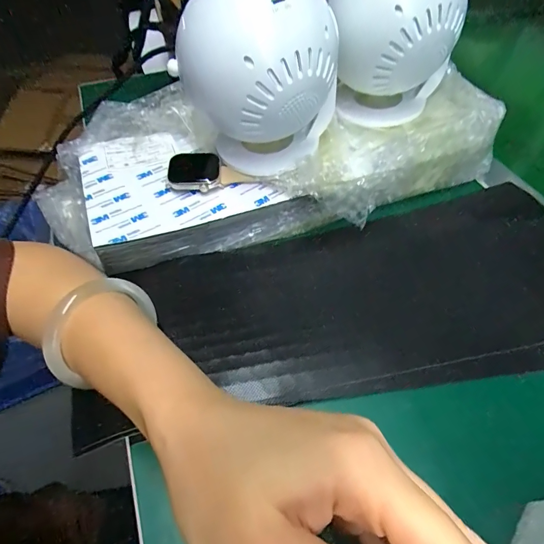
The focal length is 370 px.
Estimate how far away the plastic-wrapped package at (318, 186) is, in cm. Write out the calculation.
Edge pixels: (34, 198), (503, 113)
Physical size ≈ 41.1 cm
Size in pixels = √((503 - 34)² + (198 - 113)²) = 477 px
Distance = focal length × physical size / size in pixels = 370 × 41.1 / 477 = 31.9 cm
